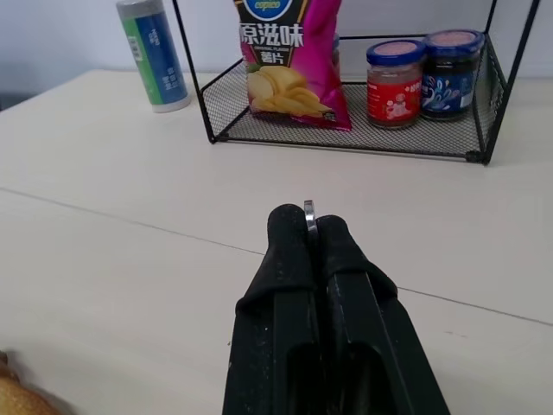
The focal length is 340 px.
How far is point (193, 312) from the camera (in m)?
0.226
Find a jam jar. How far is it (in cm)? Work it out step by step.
Position in the image: (394, 78)
Edges: (395, 41), (395, 127)
Span in pixels = 127 - 41 = 86 px
Physical span ≈ 9.1 cm
Depth = focal length · physical span / span in pixels = 340 · 9.1 / 86 = 36.0 cm
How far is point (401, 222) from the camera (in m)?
0.268
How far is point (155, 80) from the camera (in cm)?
48.1
